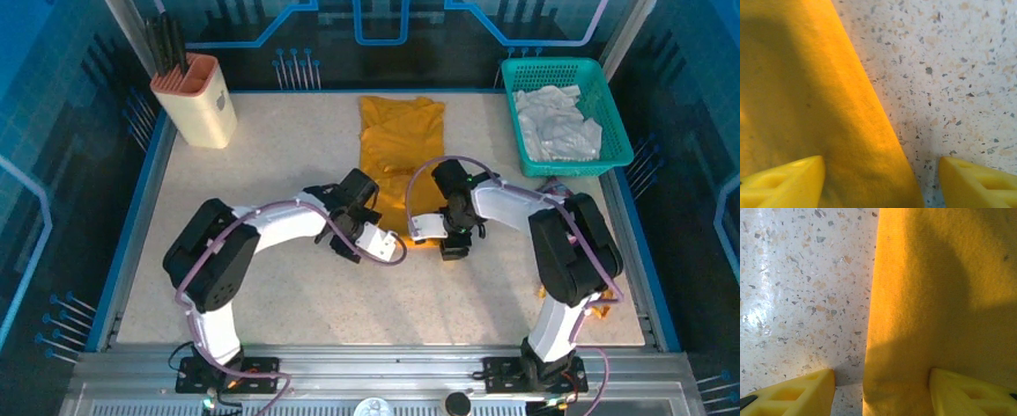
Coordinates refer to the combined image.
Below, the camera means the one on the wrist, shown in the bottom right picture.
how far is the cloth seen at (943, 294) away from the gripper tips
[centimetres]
That's about 5 centimetres.
